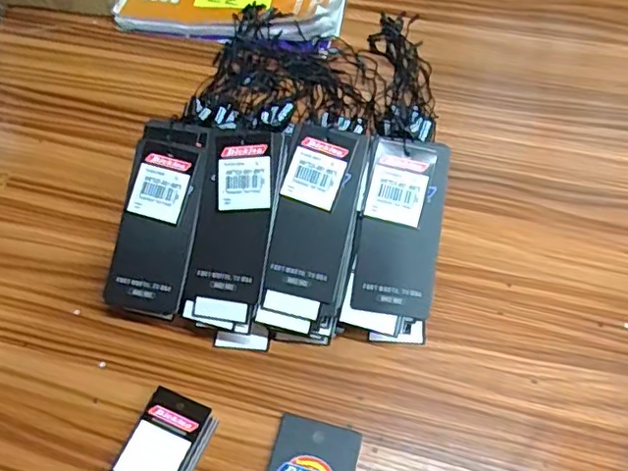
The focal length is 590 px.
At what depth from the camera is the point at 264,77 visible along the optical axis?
503 mm

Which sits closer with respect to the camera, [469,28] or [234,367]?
[234,367]

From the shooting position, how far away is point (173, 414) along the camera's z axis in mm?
352

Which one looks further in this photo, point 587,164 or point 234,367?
point 587,164

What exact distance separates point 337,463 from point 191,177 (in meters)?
0.198

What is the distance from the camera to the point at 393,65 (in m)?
0.505

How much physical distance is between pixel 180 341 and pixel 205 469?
0.084 metres

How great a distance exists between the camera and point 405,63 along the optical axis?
50.5 centimetres

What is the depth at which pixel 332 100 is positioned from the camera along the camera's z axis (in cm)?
48.4

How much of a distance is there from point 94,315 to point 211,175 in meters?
0.126

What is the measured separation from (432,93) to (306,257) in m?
0.202

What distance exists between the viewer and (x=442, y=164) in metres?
0.367

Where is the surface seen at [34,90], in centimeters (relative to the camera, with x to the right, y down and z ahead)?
(-24.8, -12.8, 52.0)

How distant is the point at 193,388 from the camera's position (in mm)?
373

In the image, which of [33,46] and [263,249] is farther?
[33,46]

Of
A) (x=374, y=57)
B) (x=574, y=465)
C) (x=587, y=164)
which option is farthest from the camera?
(x=374, y=57)

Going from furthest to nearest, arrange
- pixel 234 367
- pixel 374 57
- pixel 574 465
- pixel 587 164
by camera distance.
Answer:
1. pixel 374 57
2. pixel 587 164
3. pixel 234 367
4. pixel 574 465

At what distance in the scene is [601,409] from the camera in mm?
353

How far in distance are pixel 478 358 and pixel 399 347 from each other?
1.95 inches

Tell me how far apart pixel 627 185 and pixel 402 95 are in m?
0.184

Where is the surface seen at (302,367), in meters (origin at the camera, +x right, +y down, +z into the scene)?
(-0.007, 0.085, 0.379)

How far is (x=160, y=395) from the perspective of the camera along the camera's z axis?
35.9 centimetres

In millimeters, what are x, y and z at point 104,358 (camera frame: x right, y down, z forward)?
(-139, 81, 388)
